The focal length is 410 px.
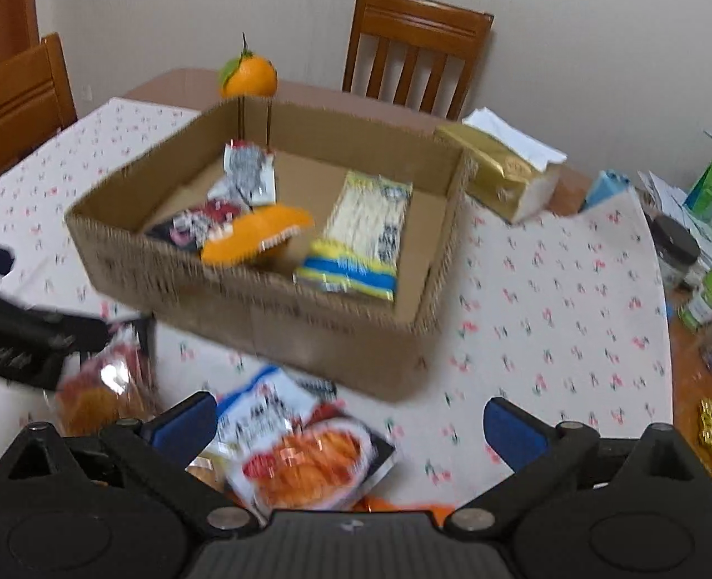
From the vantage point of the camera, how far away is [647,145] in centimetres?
103.9

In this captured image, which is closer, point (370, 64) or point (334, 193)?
point (334, 193)

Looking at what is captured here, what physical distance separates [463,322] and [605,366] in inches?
5.63

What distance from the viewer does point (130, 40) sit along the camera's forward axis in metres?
1.275

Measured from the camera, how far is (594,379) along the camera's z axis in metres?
0.307

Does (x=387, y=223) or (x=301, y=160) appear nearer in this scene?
(x=387, y=223)

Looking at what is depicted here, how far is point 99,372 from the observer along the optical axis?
206 mm

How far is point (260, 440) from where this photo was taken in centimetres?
21.2

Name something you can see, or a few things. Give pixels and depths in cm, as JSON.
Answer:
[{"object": "gold tissue pack", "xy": [506, 169], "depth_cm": 40.6}, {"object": "fish snack pack", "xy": [300, 450], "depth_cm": 20.4}]

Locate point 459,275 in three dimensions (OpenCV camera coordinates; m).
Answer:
(0.093, -0.013, 0.364)

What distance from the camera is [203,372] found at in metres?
0.261

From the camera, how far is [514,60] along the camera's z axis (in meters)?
1.032

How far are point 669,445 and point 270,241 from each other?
22.9 centimetres

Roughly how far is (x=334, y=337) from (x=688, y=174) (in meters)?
1.464

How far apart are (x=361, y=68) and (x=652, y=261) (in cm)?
105.0

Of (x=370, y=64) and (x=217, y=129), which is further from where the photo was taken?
(x=370, y=64)

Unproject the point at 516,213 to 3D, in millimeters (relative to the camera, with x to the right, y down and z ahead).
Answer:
(174, -83, 422)

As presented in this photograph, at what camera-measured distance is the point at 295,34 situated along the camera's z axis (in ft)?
3.799
